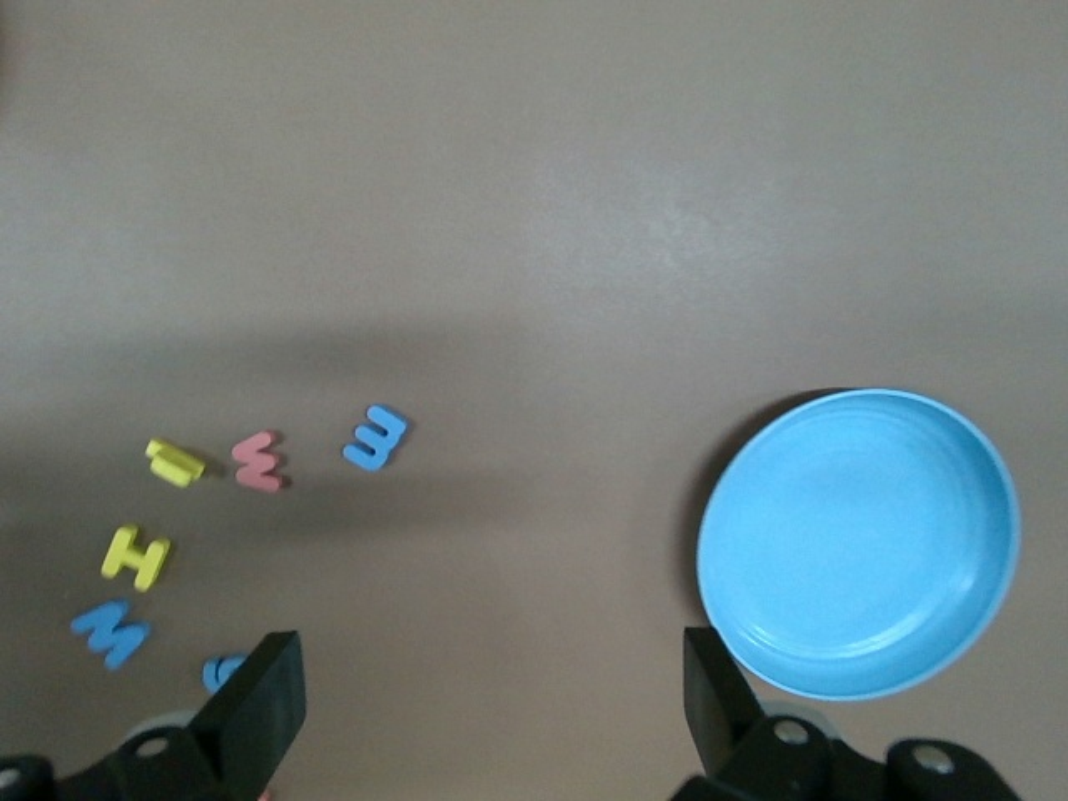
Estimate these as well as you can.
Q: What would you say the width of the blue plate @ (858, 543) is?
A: roughly 8 inches
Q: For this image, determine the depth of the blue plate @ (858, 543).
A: Looks like 16 inches.
